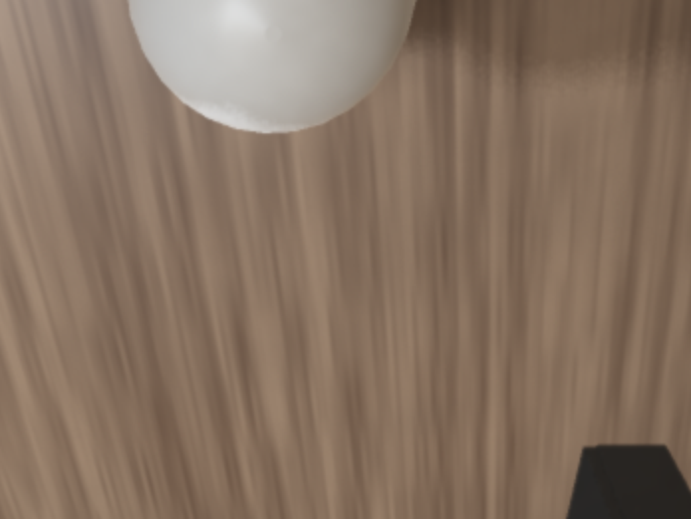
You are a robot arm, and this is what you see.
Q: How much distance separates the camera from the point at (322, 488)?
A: 357 mm
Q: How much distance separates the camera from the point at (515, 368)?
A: 334 mm
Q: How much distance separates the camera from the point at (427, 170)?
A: 293 mm
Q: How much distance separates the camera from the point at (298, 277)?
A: 309 mm
